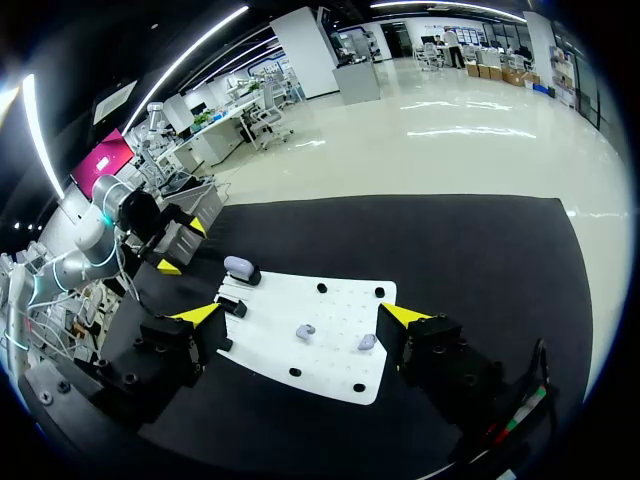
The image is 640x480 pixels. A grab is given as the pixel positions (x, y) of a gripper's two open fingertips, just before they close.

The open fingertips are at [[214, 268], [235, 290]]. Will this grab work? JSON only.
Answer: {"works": false, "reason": "misses"}

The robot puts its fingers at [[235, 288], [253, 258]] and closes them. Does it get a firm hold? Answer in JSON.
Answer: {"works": true}

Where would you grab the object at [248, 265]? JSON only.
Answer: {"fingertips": [[235, 291], [255, 256]]}

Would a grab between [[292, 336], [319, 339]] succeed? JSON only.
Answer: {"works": true}

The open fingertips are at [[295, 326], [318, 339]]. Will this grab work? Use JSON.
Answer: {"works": true}

